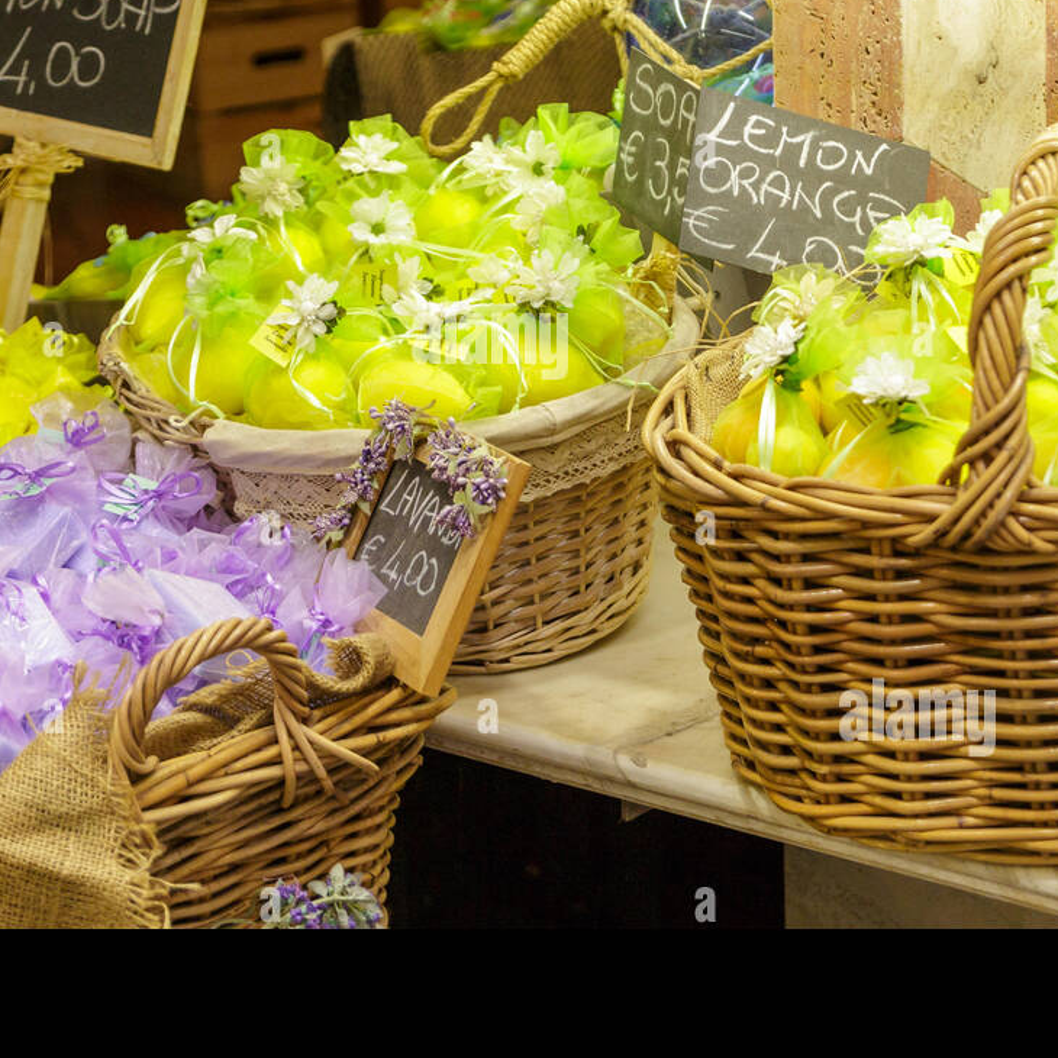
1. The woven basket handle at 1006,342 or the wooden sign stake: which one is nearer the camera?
woven basket handle
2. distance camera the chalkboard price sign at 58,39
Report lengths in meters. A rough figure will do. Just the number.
1.8
